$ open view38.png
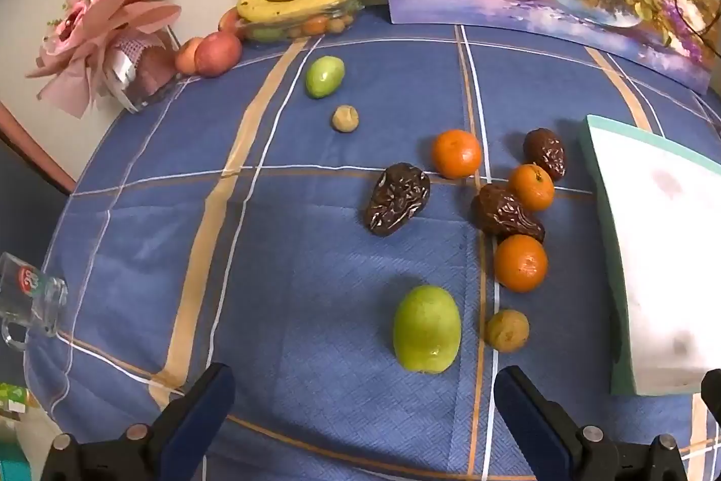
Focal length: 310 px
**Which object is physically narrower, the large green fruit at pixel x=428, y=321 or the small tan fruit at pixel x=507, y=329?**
the small tan fruit

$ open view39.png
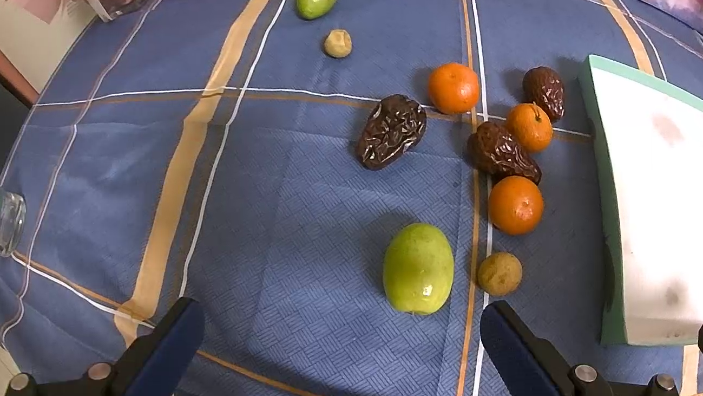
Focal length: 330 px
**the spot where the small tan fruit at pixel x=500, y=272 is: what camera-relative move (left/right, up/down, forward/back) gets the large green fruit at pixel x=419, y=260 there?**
right by 5 centimetres, down by 1 centimetre, forward by 1 centimetre

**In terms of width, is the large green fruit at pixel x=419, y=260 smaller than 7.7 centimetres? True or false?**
true

